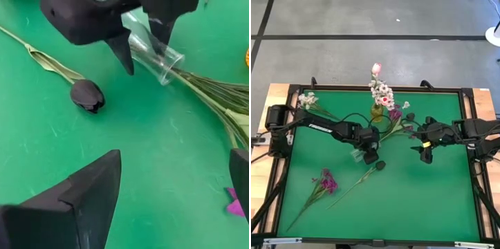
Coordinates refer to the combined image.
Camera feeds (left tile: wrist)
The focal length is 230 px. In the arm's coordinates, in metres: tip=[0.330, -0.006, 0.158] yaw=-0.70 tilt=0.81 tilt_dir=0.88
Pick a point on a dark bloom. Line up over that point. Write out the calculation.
Dark bloom: pixel (88, 95)
Spot straight below the gripper: (162, 200)
Offset right in the image ≈ -0.088 m
Offset up in the image ≈ 0.115 m
Image right, in the arm's axes = (cos(yaw), sin(yaw)) = (cos(-0.70), sin(-0.70)) = (0.765, -0.644)
Image up, in the arm's axes = (-sin(yaw), cos(yaw)) = (0.644, 0.765)
Move = offset right * image right + offset up * image up = -0.088 * (0.765, -0.644) + 0.115 * (0.644, 0.765) = (0.007, 0.145) m
Target = tip + move = (0.330, -0.006) + (0.007, 0.145) = (0.337, 0.139) m
Length of the move = sqrt(0.007^2 + 0.145^2) = 0.145 m
Lined up before the move (within 0.02 m)? 0.145 >= 0.02, so no
